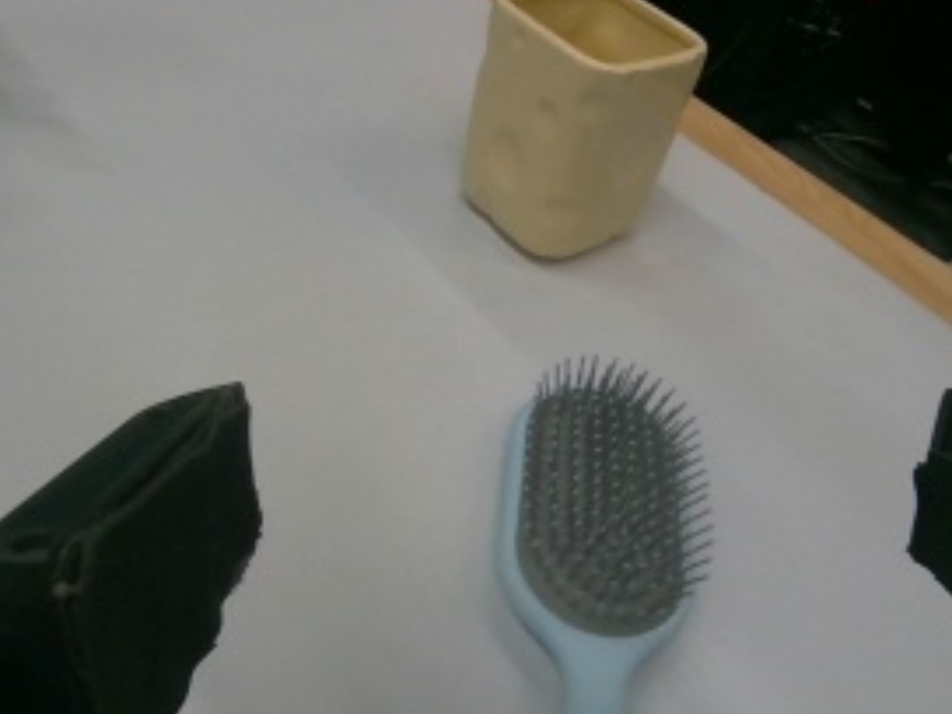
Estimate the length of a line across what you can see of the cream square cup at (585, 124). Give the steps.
True size ~ 9.9 cm
Edge pixels: (479, 82), (664, 156)
Size in pixels = sqrt((664 - 479)**2 + (156 - 82)**2) = 199 px
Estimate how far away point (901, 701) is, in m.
0.274
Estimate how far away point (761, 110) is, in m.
1.779
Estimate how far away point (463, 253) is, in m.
0.394
